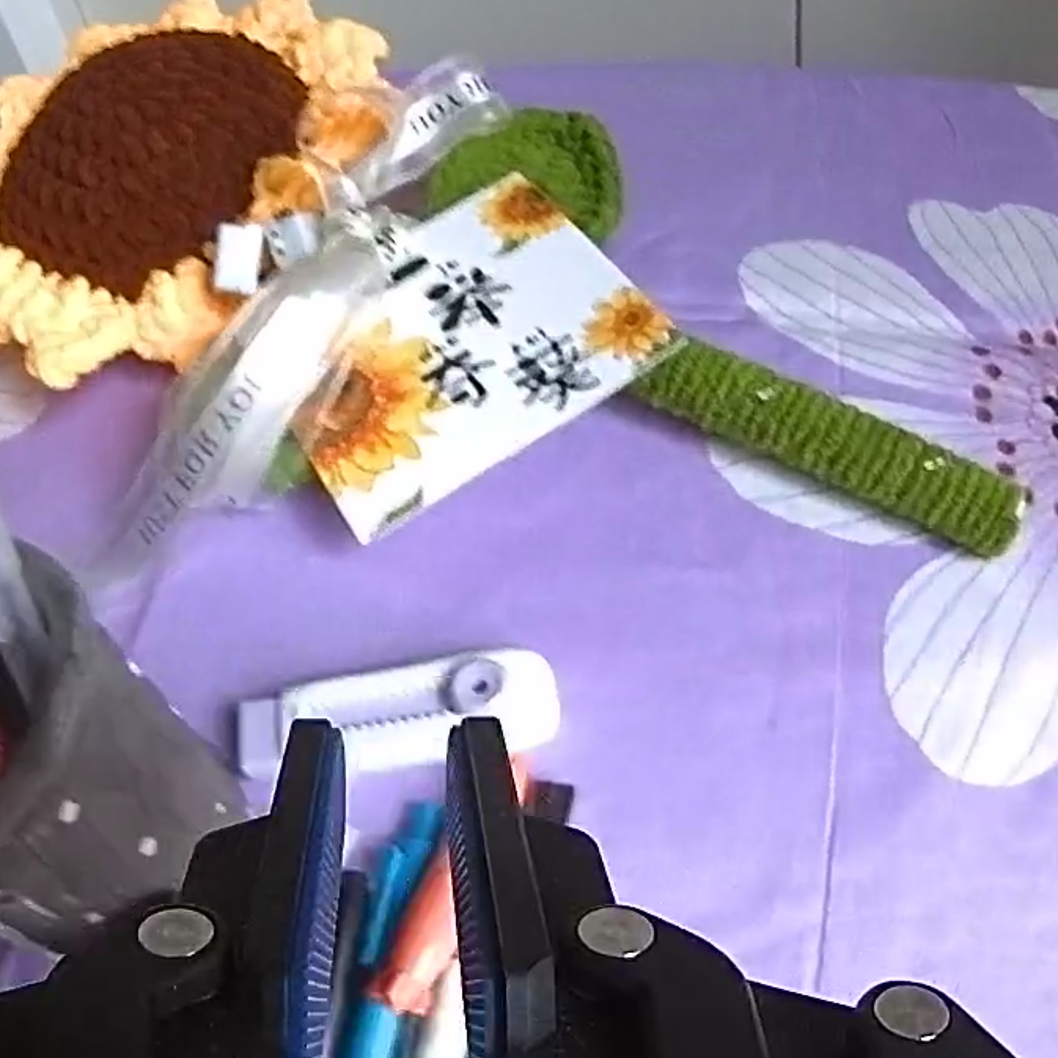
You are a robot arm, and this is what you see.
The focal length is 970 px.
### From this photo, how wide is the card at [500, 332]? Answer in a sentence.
From the image, the width of the card at [500, 332] is estimated at 10.4 cm.

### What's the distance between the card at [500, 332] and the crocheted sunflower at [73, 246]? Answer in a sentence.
The crocheted sunflower at [73, 246] lies at a distance from the card at [500, 332] of about 15.8 cm.

